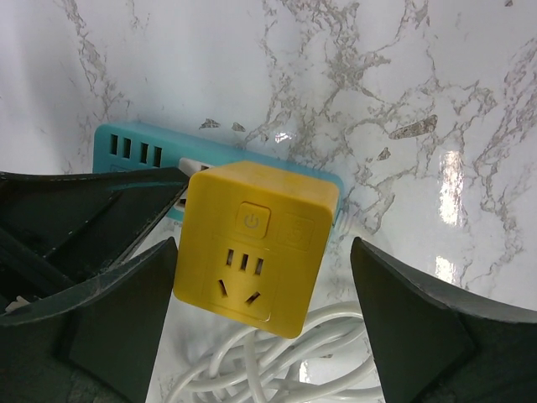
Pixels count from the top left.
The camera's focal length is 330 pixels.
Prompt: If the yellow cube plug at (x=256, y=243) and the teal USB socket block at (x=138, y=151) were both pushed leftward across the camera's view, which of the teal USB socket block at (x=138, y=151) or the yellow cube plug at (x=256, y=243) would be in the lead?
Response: the teal USB socket block

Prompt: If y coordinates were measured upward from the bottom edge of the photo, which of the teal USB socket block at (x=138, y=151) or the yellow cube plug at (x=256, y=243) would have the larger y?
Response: the teal USB socket block

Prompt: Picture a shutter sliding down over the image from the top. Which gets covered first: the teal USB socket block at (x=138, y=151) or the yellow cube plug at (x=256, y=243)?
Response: the teal USB socket block

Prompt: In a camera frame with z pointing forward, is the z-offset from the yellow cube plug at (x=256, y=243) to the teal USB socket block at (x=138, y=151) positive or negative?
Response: positive

